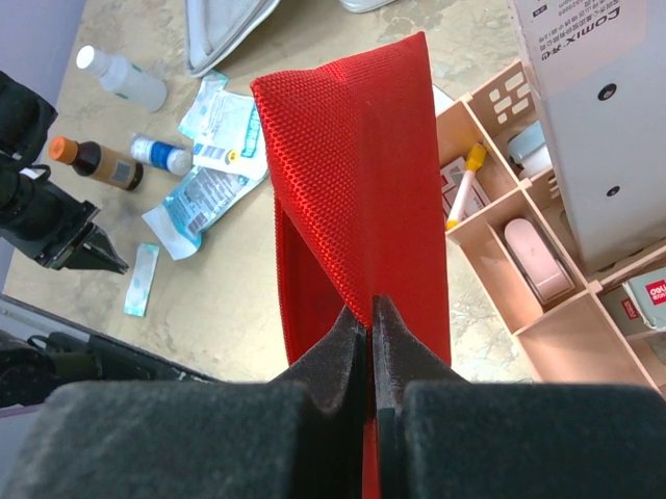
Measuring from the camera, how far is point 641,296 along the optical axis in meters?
0.247

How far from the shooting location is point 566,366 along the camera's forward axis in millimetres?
314

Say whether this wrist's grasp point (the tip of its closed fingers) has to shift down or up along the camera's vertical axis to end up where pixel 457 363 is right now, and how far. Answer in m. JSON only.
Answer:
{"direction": "down", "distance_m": 0.081}

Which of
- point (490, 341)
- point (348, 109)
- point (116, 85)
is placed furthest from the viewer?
point (116, 85)

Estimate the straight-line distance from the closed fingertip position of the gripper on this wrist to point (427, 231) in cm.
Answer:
3.4

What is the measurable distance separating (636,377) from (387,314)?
0.276 metres

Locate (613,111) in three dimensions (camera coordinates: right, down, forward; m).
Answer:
(0.121, -0.060, 0.184)

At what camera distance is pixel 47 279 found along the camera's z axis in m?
0.679

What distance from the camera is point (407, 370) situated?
8.4 centimetres

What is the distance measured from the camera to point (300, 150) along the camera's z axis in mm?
104

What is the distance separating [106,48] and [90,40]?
4.9 cm

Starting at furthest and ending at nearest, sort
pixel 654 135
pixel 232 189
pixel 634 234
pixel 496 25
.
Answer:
pixel 232 189, pixel 496 25, pixel 634 234, pixel 654 135

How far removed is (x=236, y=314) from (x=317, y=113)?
422 mm

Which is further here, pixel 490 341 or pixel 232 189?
pixel 232 189

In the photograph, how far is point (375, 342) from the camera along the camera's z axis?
10.2 cm

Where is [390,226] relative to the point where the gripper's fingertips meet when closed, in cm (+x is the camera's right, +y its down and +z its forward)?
(0.5, -2.5, -1.2)

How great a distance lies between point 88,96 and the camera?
0.706 meters

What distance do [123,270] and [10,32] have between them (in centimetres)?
42.8

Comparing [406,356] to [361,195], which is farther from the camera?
[361,195]

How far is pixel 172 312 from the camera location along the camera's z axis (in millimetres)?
550

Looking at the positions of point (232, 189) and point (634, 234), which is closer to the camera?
point (634, 234)

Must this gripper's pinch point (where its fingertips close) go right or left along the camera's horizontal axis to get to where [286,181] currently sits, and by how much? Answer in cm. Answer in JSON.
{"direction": "left", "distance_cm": 2.3}

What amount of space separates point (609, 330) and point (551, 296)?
4.6 cm

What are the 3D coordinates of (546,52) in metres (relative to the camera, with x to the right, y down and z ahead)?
(0.075, -0.069, 0.151)

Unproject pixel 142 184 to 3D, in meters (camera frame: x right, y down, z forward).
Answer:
(-0.247, -0.085, 0.614)

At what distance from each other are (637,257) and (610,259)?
2.3cm

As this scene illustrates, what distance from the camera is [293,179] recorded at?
0.341ft
